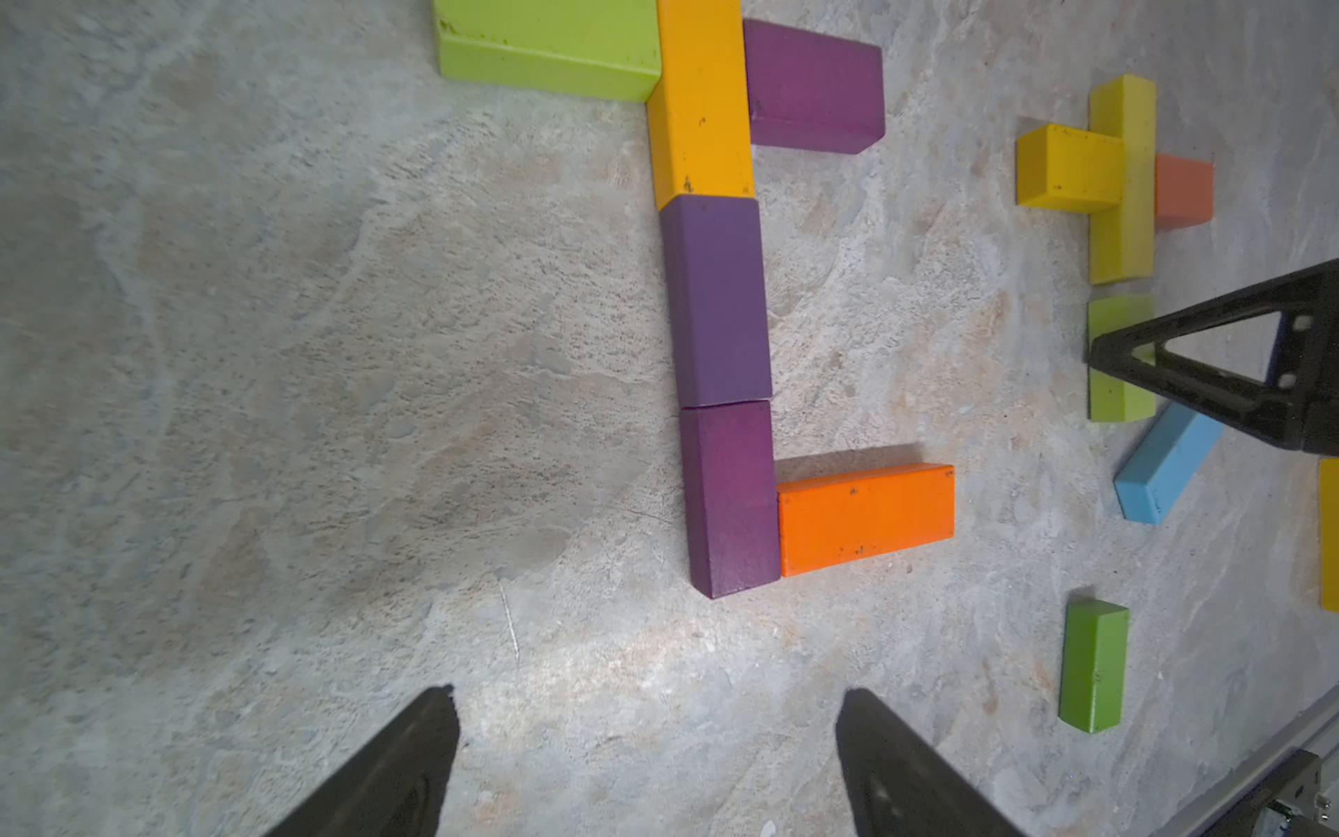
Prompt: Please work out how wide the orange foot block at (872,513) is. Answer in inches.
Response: 1.2 inches

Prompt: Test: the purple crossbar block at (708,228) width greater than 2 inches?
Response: no

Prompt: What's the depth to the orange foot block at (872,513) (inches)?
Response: 6.8 inches

